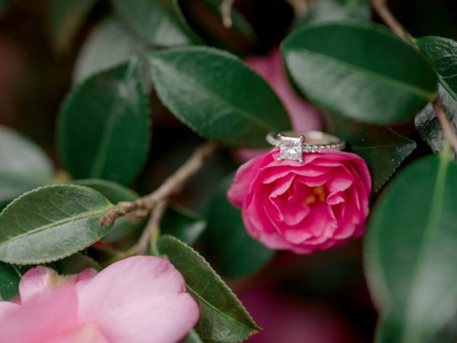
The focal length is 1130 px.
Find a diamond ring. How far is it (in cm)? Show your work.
Location: (304, 143)
Endpoints: (270, 144), (344, 142)
Size in the image = sqrt((344 - 270)^2 + (144 - 142)^2) = 74 px
Real size ≈ 1.9 cm
Distance = focal length * real size / size in the image = 1130 * 1.9 / 74 = 29.0 cm
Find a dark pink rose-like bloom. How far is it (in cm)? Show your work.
Location: (303, 199)
Endpoints: (232, 201), (368, 198)
Size in the image = sqrt((368 - 232)^2 + (201 - 198)^2) = 136 px
Real size ≈ 3.5 cm
Distance = focal length * real size / size in the image = 1130 * 3.5 / 136 = 29.1 cm
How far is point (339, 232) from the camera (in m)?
0.288
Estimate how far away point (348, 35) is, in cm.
27.0
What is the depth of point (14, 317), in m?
0.261
